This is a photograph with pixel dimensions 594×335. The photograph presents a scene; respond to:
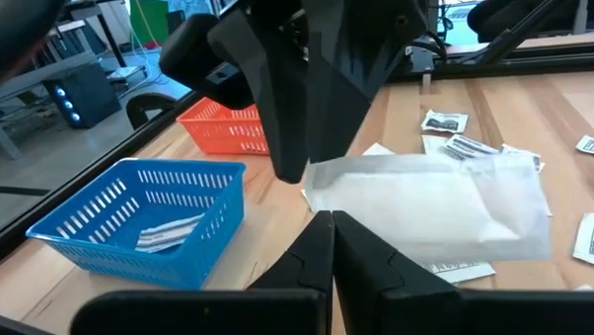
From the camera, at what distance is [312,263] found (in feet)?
0.224

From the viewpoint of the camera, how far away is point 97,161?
450mm

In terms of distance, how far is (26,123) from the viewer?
130.49 inches

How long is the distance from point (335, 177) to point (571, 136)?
350 mm

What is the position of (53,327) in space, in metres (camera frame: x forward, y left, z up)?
(0.250, 0.190, -0.125)

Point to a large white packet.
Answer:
(431,205)

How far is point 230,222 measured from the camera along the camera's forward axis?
28.4 cm

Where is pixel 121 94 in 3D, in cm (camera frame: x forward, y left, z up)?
(361.6, 196.1, 81.7)

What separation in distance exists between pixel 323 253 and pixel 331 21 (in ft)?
0.272

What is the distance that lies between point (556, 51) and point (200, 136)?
55.1 centimetres

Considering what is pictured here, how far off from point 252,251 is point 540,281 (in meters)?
0.215

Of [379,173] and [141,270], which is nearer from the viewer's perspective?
[379,173]

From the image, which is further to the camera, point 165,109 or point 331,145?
point 165,109

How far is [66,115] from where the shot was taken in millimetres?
3007

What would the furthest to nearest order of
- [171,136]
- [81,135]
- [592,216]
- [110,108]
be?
[110,108] > [81,135] > [171,136] > [592,216]

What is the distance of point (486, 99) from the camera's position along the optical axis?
1.425 feet

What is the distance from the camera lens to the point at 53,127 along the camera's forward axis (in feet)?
10.489

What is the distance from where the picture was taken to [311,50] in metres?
0.117
